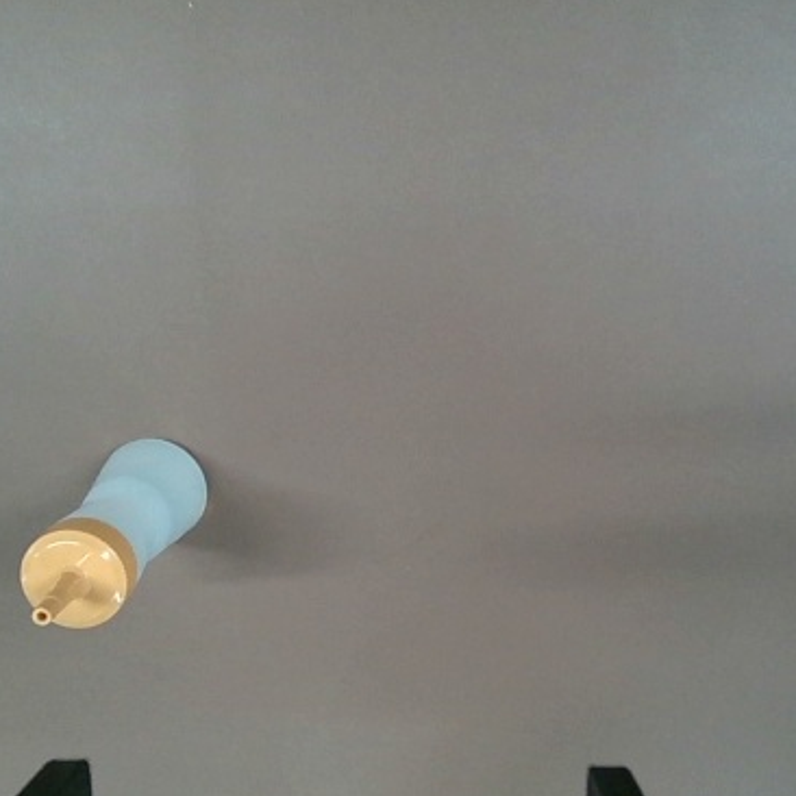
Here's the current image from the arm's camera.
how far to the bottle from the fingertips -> 28.5 centimeters
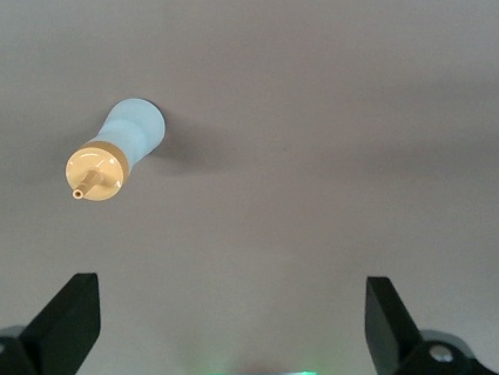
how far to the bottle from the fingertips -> 35.1 centimeters
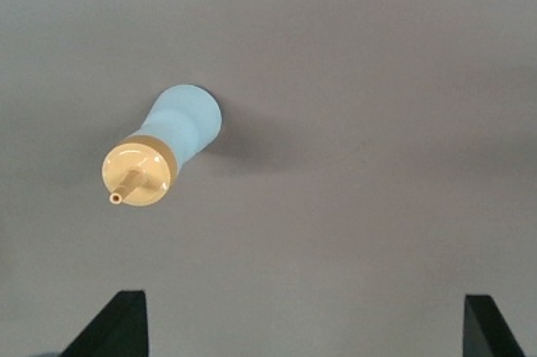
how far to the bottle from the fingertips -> 34.5 centimeters
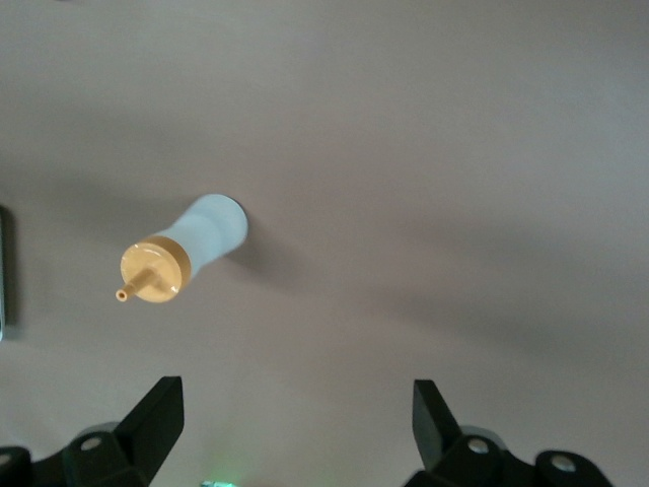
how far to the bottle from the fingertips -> 20.1 centimeters
